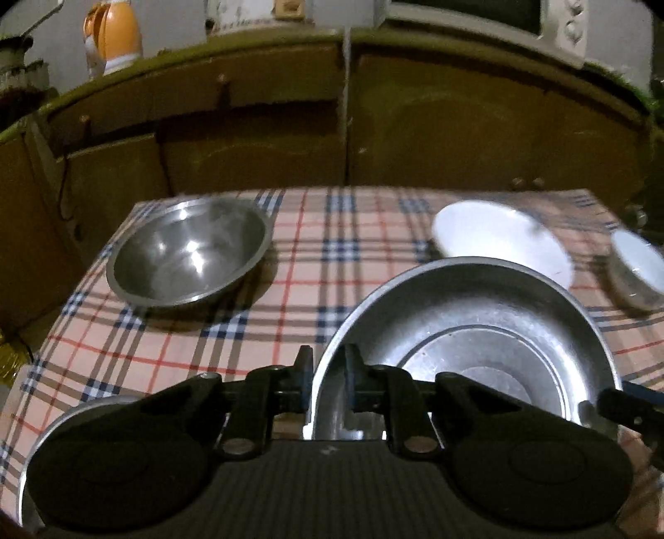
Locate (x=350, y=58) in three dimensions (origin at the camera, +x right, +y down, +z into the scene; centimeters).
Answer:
(3.1, -37.7, 41.8)

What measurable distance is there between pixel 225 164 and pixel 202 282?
0.368 meters

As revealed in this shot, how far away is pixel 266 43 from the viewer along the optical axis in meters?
0.394

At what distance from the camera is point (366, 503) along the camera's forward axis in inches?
1.70

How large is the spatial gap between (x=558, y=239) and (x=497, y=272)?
0.291 m

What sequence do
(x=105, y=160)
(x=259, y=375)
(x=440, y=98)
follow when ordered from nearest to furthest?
(x=259, y=375), (x=440, y=98), (x=105, y=160)

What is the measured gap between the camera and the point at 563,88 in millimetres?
384

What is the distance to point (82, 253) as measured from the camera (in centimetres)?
72.7

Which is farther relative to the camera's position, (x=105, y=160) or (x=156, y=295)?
(x=105, y=160)

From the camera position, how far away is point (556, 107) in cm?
41.4

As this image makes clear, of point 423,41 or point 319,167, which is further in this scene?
point 319,167

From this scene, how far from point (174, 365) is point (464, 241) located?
0.303 metres

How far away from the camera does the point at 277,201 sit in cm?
41.3

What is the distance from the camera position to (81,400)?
188 mm

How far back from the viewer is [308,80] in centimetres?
43.4

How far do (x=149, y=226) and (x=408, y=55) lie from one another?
473mm

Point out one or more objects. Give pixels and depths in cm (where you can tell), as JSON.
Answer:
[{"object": "round metal plate", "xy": [477, 332], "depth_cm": 19.1}, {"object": "checked tablecloth", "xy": [291, 290], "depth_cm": 29.1}, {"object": "steel bowl", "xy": [187, 249], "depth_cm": 32.4}, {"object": "small bowl", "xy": [639, 265]}, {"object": "wide white bowl", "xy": [498, 236], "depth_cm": 30.8}]

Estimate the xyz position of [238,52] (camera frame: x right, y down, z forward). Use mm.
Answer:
(-158, -394, 402)
